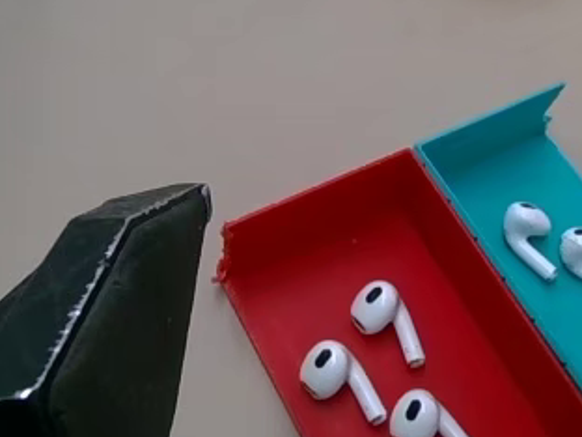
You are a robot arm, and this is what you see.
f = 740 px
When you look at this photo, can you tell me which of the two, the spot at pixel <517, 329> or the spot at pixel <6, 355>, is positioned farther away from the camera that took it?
spot at pixel <517, 329>
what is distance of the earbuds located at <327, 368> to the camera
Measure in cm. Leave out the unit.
22.9
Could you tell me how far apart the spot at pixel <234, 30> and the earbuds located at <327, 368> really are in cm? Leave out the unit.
15.5
